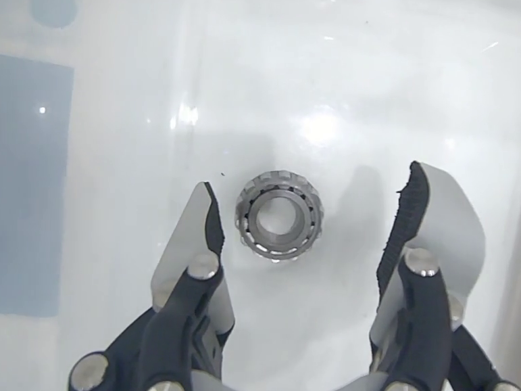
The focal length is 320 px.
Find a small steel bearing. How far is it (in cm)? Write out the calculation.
Position in the image: (278, 214)
Opposite edges: (279, 170), (279, 260)
Size in pixels = 260 - 170 = 90 px
Physical size ≈ 3.7 cm
Distance from the camera = focal length · physical size / size in pixels = 320 · 3.7 / 90 = 13.2 cm
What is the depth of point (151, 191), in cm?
14.1
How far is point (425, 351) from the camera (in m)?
0.06
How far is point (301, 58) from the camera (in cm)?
13.8
